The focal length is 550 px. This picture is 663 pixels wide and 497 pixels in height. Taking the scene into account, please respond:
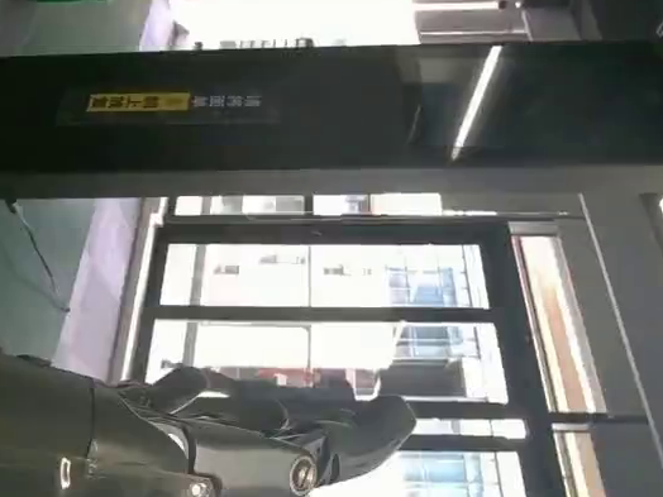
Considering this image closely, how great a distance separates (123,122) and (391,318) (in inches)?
99.84

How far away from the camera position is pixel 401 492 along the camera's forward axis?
2413 mm

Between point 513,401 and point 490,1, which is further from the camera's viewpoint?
point 490,1

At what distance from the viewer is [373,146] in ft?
1.51

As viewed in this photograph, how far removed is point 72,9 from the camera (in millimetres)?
728

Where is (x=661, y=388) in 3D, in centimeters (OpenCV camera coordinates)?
(119.7, 51.8, 211.6)

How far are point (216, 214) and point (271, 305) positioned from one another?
693mm

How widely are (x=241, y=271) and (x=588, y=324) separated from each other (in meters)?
1.75

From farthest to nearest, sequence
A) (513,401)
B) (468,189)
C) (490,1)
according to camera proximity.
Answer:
(490,1), (513,401), (468,189)

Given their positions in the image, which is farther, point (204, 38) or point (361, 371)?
point (204, 38)

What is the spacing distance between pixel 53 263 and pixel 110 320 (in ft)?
7.18

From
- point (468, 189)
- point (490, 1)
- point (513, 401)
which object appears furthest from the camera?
point (490, 1)

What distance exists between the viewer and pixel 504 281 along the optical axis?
2926mm

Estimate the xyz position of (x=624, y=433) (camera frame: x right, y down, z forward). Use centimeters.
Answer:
(116.0, 74.2, 228.7)

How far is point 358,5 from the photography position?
3.48 metres

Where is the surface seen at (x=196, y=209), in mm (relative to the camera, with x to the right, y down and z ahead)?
(-833, -240, 3307)

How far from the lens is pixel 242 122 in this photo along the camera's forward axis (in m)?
0.47

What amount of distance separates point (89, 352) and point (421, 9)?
108.11 inches

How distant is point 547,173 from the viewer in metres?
0.46

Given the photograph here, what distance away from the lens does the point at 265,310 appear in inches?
116.45

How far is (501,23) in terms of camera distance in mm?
3324

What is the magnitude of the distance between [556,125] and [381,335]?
247.1cm

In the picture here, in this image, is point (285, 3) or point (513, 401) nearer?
point (513, 401)
